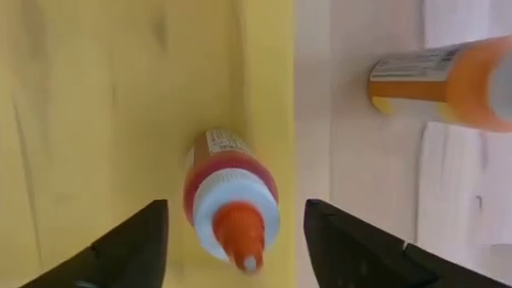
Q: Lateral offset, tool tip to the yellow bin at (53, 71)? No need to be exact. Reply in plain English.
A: The left/right gap between the gripper fingers and the yellow bin measures 10 cm to the left.
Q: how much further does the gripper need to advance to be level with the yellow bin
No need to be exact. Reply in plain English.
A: For the fingertips to be even with the yellow bin, the arm must advance 10 cm.
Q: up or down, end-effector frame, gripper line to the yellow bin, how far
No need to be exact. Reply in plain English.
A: The end-effector-frame vertical offset from the gripper line to the yellow bin comes out to 3 cm up.
